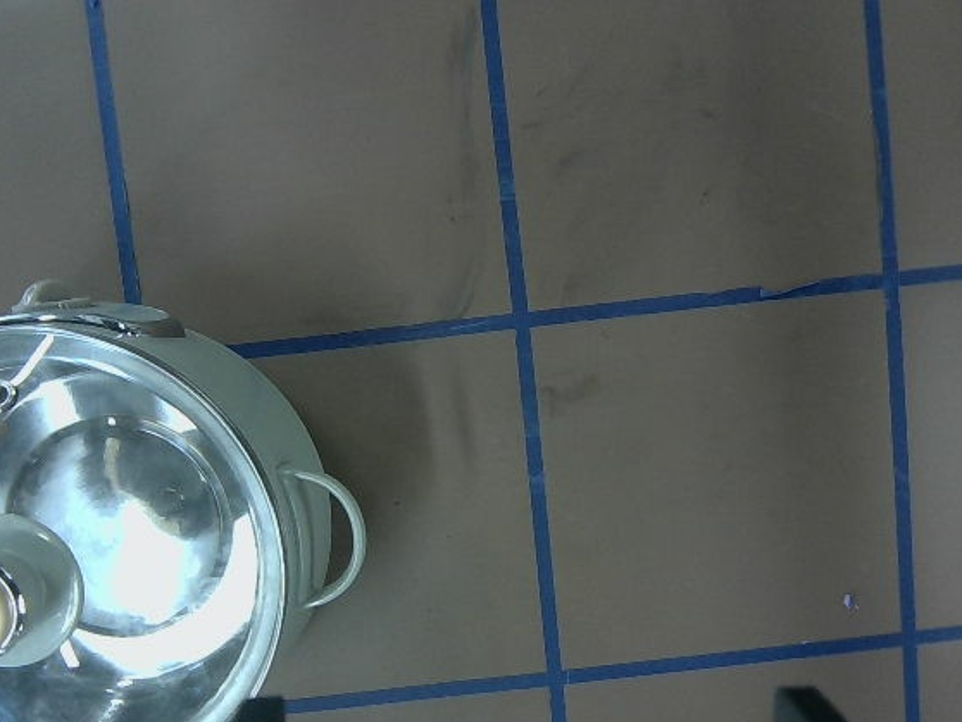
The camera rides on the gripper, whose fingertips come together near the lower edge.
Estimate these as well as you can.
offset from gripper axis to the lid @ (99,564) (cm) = left 20.8; down 4.7
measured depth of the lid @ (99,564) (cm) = 42.6
